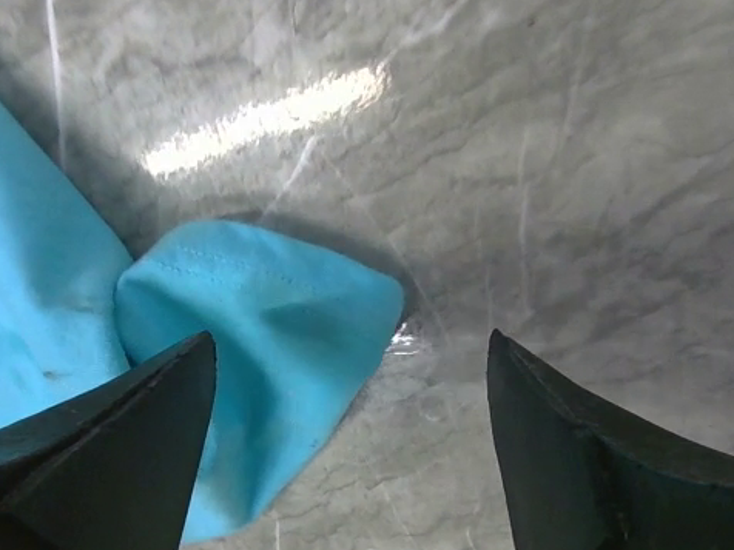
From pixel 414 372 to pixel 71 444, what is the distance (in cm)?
10.9

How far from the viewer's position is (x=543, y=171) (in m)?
0.151

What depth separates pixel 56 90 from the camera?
184 millimetres

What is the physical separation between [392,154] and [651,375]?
3.52 inches

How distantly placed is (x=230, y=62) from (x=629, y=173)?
109mm

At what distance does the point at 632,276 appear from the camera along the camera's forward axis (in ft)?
0.500

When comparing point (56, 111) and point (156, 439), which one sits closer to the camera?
point (156, 439)

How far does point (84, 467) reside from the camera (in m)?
0.083

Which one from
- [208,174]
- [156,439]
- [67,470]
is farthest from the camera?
[208,174]

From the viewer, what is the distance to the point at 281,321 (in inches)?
6.36

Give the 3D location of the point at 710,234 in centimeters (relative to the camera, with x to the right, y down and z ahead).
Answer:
(8.3, -1.0, 14.5)

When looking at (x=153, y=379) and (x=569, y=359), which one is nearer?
(x=153, y=379)

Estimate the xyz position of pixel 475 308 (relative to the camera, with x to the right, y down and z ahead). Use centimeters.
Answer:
(3.0, 0.9, 16.6)

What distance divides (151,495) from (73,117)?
5.05 inches

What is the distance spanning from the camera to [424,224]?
16.4 centimetres

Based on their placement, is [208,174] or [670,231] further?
[208,174]

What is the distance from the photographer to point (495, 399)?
137mm

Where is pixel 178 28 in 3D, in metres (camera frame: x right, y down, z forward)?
(-0.053, -0.069, 0.168)

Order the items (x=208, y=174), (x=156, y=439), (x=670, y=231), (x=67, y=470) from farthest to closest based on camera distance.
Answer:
(x=208, y=174)
(x=670, y=231)
(x=156, y=439)
(x=67, y=470)

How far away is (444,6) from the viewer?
0.484 feet

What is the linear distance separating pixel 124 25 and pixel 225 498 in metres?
0.141

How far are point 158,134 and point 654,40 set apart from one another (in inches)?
5.30

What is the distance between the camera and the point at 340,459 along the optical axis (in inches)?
7.56
